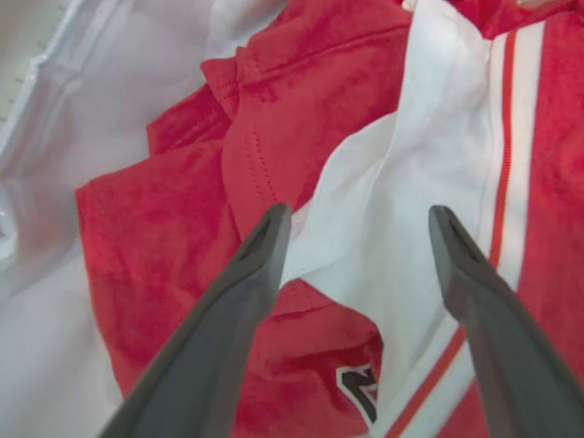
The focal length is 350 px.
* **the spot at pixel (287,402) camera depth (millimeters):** 136
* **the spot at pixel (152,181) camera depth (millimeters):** 172
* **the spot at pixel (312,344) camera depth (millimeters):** 133
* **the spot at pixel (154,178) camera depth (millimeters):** 172
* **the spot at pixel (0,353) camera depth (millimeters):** 147
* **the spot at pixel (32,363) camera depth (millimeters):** 155
